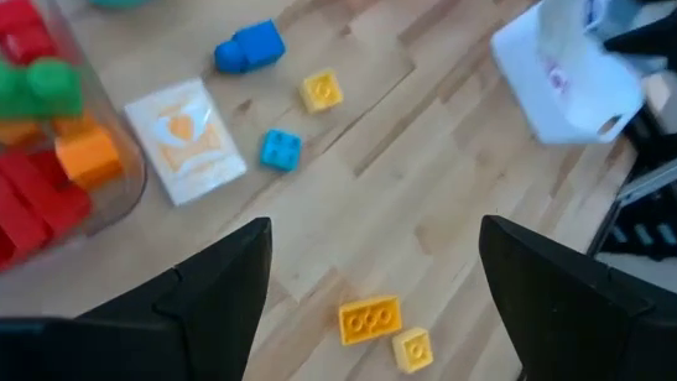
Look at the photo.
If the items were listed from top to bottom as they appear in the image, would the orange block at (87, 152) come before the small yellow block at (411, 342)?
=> yes
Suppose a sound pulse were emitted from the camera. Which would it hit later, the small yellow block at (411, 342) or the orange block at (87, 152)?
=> the small yellow block
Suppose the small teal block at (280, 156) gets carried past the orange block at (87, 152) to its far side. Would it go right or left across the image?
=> left
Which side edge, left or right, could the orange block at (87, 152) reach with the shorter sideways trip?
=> left
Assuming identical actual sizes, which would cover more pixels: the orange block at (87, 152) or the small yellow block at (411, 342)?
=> the orange block
